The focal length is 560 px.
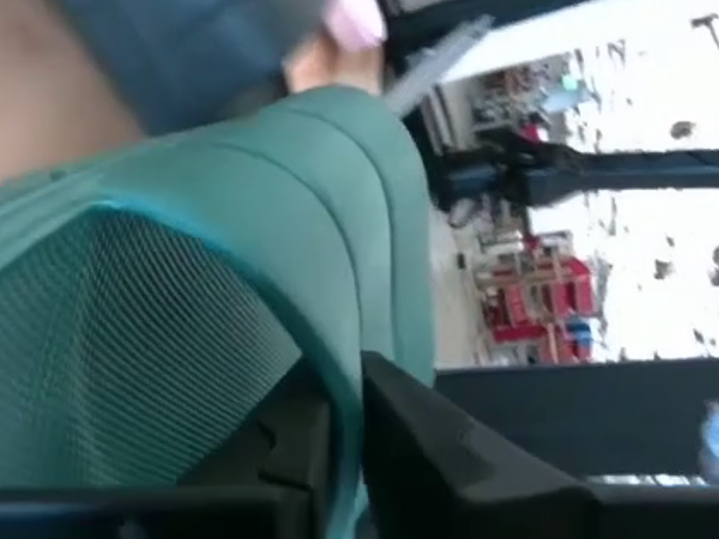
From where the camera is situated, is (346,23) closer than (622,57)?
Yes

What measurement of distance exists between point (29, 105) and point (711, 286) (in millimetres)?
4383

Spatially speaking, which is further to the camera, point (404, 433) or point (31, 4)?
point (31, 4)

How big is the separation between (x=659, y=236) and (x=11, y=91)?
179.67 inches

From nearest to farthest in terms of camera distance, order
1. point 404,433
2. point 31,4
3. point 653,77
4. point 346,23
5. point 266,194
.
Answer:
point 404,433 → point 266,194 → point 31,4 → point 346,23 → point 653,77

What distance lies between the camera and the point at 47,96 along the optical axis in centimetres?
15.0

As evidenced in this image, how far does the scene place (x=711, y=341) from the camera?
3872 mm

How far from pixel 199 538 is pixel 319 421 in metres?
0.04

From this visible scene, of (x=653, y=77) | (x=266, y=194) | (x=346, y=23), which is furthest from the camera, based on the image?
(x=653, y=77)

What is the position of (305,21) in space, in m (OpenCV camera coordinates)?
(-0.019, -0.086, 0.192)

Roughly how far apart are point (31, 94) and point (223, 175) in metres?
0.09

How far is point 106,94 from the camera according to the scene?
174mm

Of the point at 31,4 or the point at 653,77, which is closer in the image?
the point at 31,4

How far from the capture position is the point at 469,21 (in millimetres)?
545

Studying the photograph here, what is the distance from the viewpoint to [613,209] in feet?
14.60

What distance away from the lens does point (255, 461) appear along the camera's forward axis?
0.06 metres

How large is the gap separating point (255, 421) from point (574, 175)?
666 millimetres

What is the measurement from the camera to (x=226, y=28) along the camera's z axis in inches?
6.30

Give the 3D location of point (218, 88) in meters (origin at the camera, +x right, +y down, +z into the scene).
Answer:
(-0.045, -0.057, 0.170)

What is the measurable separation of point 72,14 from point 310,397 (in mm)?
144

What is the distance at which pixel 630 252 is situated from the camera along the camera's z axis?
434.5cm

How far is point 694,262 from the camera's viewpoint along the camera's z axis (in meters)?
3.95

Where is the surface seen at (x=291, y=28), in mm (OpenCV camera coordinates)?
(-23, -79, 181)
